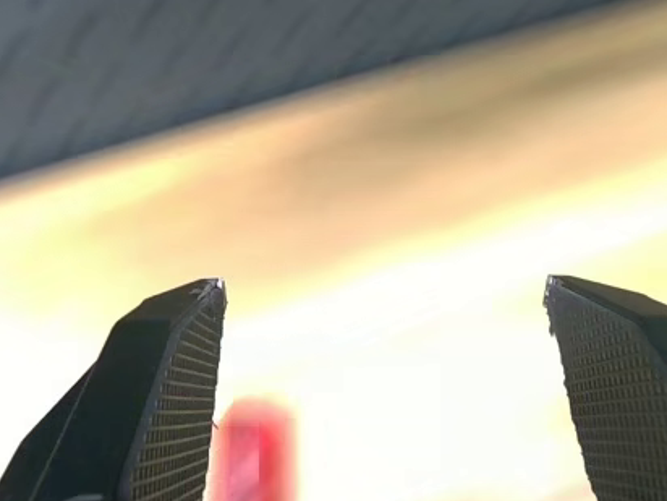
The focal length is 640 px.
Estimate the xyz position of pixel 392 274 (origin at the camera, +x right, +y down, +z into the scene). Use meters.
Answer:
(0.022, 0.009, 0.236)

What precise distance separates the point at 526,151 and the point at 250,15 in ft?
0.389

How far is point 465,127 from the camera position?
257mm

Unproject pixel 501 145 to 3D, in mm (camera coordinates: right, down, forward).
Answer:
(67, -42, 253)

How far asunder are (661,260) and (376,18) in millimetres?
141

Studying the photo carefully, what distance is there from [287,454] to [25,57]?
0.545 feet

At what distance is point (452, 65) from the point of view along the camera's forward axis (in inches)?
10.55

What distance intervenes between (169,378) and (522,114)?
0.718 ft

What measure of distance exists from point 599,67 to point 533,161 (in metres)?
0.055

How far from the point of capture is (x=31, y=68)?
23.0 centimetres

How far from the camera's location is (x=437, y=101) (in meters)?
0.262

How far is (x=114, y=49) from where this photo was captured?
0.232m

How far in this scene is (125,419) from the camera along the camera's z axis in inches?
2.62

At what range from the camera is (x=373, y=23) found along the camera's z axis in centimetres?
25.3

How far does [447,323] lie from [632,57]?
5.55 inches

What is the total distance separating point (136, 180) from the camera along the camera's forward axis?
26.0 centimetres

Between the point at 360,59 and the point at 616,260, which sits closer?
the point at 616,260

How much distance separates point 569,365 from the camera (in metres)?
0.099

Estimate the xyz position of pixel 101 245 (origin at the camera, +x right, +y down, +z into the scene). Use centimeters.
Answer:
(-9.1, -0.2, 25.0)

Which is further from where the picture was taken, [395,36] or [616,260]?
[395,36]

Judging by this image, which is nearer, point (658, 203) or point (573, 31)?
point (658, 203)
